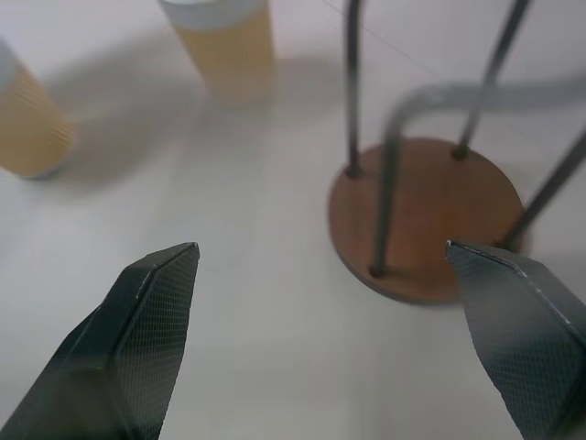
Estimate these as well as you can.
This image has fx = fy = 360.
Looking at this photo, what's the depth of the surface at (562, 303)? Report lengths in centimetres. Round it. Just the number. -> 6
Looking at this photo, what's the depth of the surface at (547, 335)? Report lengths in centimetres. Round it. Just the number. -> 6
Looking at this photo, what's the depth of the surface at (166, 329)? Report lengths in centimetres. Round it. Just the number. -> 7
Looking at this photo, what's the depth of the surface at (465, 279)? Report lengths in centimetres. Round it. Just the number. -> 9
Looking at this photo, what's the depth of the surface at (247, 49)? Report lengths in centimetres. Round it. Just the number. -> 24
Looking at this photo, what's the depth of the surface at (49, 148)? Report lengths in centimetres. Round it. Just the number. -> 26
